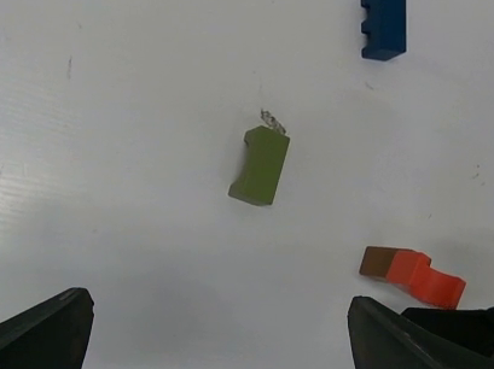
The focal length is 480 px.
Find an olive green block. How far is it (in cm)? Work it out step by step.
Pixel: (267, 145)
Endpoints: (249, 203), (270, 129)
Apparent size = √((270 - 249)² + (203 - 129)²) = 77 px
Physical size ≈ 6.3 cm
Depth = focal length · physical size / apparent size = 480 · 6.3 / 77 = 39.3 cm
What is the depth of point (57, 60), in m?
0.351
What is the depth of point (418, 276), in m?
0.387
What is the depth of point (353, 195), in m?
0.463
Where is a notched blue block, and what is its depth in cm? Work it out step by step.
Pixel: (383, 3)
Endpoints: (362, 22), (406, 22)
Apparent size = 406 - 362 = 44 px
Physical size ≈ 4.0 cm
Depth = focal length · physical size / apparent size = 480 · 4.0 / 44 = 43.6 cm
